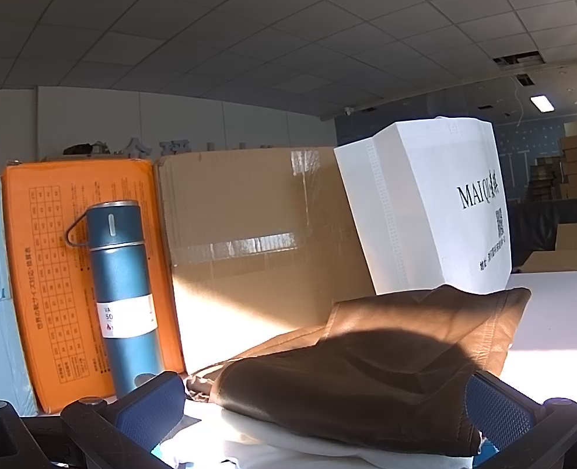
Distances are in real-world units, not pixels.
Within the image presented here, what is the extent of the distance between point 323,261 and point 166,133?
4.296 m

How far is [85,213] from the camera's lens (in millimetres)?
445

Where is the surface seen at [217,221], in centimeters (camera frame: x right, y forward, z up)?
(-8.9, 54.5, 1.6)

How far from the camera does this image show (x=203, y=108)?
4866 millimetres

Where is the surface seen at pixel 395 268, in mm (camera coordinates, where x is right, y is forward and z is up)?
(128, 513, -40)

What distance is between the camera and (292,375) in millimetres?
301

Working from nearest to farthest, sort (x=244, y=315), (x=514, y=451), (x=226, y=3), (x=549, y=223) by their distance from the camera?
(x=514, y=451)
(x=244, y=315)
(x=549, y=223)
(x=226, y=3)

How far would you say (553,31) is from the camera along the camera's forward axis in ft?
11.028

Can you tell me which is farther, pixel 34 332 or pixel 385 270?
pixel 385 270

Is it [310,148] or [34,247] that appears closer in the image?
[34,247]

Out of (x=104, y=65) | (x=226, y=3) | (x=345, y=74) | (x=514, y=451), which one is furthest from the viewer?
(x=345, y=74)

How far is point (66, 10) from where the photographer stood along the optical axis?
2484 millimetres

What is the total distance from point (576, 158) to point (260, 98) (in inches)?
143.43

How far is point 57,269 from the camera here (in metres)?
0.448

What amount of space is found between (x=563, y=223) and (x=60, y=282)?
1707 millimetres

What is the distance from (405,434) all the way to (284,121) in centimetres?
571.0

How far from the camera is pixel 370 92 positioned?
530.0 cm

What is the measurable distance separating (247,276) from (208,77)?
420.5cm

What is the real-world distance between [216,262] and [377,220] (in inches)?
8.10

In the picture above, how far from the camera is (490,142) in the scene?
2.108 feet

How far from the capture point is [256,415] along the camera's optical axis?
0.942 ft

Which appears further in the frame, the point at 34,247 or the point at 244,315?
the point at 244,315

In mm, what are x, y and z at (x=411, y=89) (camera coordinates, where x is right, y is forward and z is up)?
(1554, 5274, 1898)
